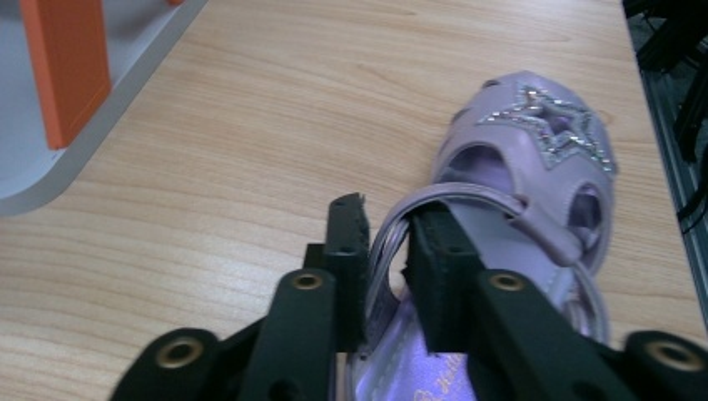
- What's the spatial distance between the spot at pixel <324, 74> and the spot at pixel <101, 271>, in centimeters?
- 14.1 centimeters.
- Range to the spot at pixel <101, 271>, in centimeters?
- 14.2 centimeters.
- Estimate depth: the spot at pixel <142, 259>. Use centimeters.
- 14.5 centimeters.
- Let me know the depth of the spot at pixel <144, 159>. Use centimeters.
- 16.8 centimeters.
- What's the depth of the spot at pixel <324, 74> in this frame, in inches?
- 7.9 inches.
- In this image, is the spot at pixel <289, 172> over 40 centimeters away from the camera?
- No.
